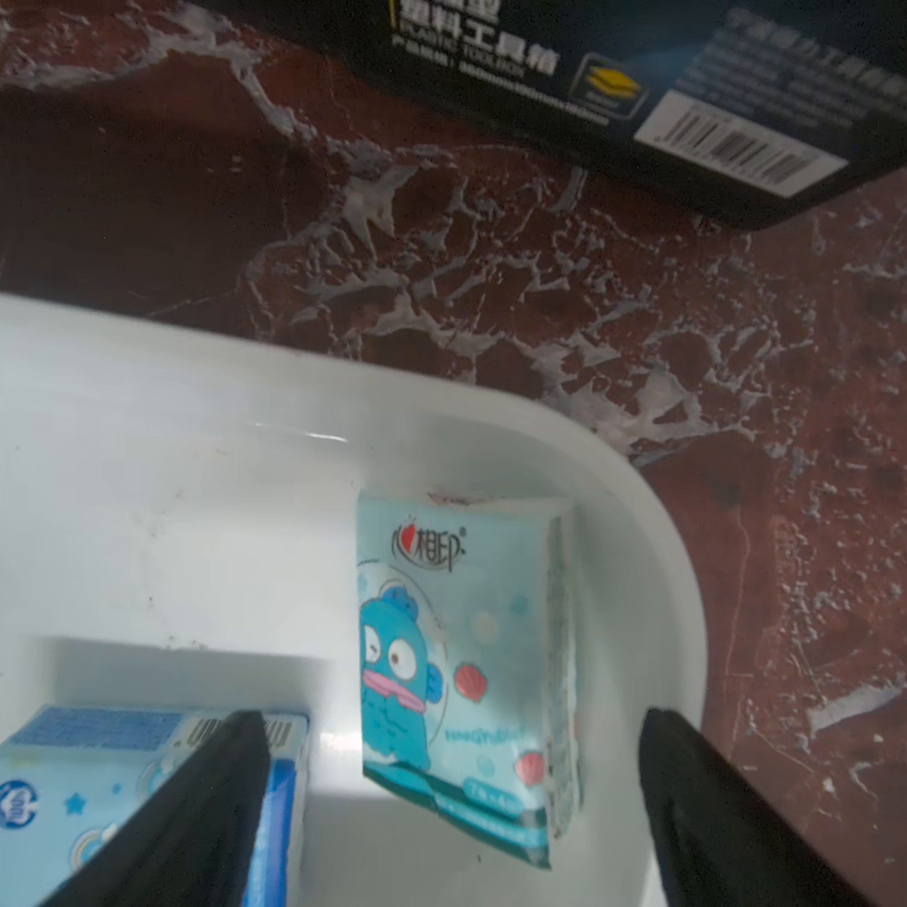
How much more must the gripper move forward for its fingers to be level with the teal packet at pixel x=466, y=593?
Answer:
0.9in
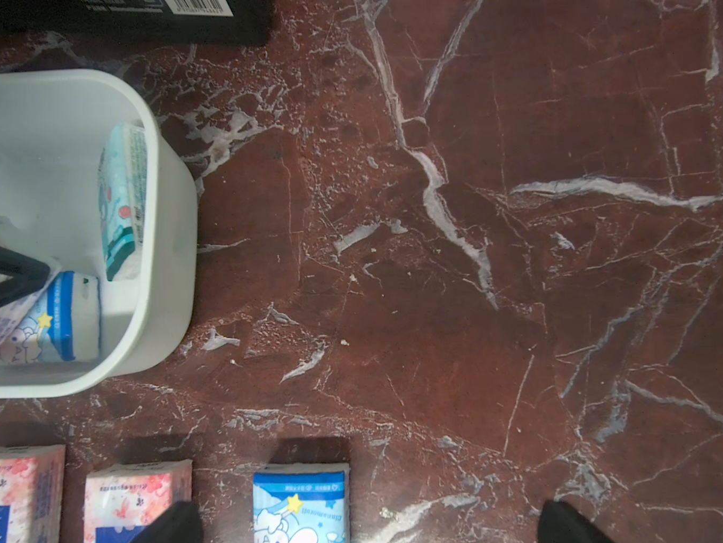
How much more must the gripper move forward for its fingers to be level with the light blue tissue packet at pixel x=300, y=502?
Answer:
2.8in
